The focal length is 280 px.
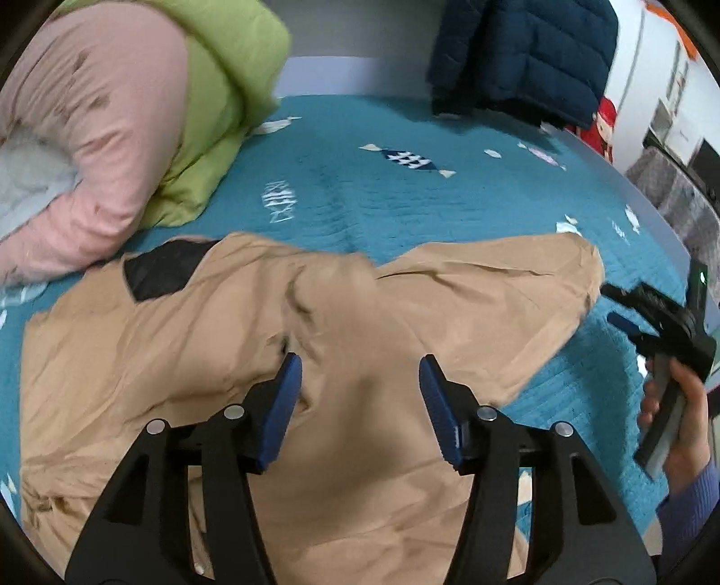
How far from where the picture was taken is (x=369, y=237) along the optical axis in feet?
0.946

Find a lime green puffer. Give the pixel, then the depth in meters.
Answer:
(224, 89), 0.250 meters

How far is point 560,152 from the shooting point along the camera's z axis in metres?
0.681

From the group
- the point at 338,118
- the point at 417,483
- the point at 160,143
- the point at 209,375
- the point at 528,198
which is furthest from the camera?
the point at 338,118

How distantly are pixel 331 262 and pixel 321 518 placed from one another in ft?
0.598

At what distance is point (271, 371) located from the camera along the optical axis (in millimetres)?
170

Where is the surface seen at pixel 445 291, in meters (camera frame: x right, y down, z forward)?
(0.071, 0.001, 0.221)

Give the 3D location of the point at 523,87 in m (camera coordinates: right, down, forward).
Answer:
(0.413, -0.515, 0.460)

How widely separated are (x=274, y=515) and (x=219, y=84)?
0.427m

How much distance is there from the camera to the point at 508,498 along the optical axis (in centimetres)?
4.1

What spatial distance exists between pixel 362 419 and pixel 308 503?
0.215ft

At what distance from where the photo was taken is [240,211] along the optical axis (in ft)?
0.979

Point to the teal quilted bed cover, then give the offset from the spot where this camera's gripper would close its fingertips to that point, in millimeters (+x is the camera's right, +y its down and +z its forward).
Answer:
(369, 193), offset (12, -159, 209)

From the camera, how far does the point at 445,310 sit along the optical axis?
0.694 ft

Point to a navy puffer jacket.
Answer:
(517,59)

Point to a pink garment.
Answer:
(90, 135)

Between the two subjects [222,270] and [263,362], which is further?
[222,270]

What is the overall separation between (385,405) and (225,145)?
1.232 feet

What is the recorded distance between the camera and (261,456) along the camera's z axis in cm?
6.0

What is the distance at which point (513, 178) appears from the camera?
43.7 cm

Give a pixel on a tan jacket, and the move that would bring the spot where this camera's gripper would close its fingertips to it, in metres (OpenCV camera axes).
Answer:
(350, 341), offset (-0.006, 0.000, 0.054)

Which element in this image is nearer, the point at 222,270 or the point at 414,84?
the point at 222,270
